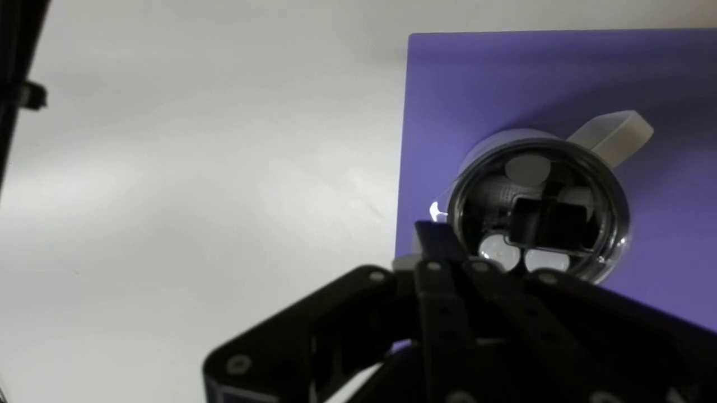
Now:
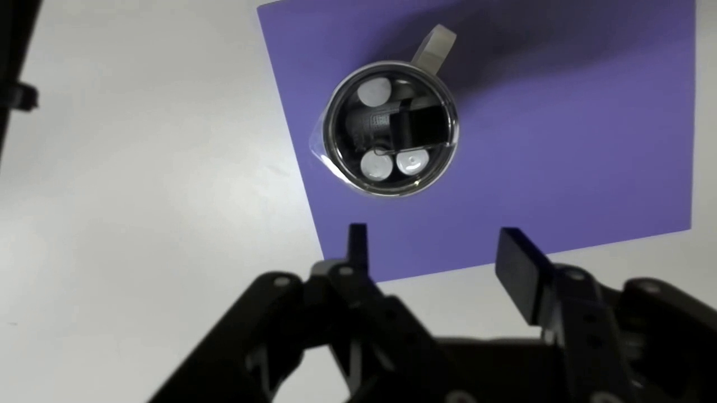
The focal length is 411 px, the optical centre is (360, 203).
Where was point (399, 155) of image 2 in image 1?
[531, 252]
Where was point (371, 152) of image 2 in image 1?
[498, 236]
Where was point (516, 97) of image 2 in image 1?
[686, 212]
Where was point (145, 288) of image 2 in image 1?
[202, 281]
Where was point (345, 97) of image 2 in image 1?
[488, 164]
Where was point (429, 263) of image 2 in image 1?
hidden
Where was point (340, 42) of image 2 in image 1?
[488, 93]
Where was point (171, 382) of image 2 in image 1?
on the gripper
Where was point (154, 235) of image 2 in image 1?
[227, 233]
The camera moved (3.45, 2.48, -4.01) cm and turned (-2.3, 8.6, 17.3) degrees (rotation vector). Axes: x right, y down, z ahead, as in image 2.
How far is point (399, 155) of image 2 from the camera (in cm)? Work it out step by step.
Same point in image 1: (531, 252)
Lens distortion: small
Corrected for the turn = (531, 252) rotated by (2.3, -8.6, -17.3) degrees = (467, 192)
Disparity in x = 467 - 399 = 68 px
Pixels from centre = 467 - 360 = 107 px
Depth = (focal length · move right - pixels from centre · move ahead) / disparity = (411 · 3.45 - 107 · (-4.01)) / 68 = (1417.95 - (-429.07)) / 68 = 1847.02 / 68 = 27.2 cm
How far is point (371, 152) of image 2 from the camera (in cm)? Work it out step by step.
Same point in image 1: (498, 236)
Lens distortion: small
Corrected for the turn = (498, 236) rotated by (2.3, -8.6, -17.3) degrees = (434, 187)
Disparity in x = 434 - 371 = 63 px
Pixels from centre = 434 - 360 = 74 px
Depth = (focal length · move right - pixels from centre · move ahead) / disparity = (411 · 3.45 - 74 · (-4.01)) / 63 = (1417.95 - (-296.74)) / 63 = 1714.69 / 63 = 27.2 cm
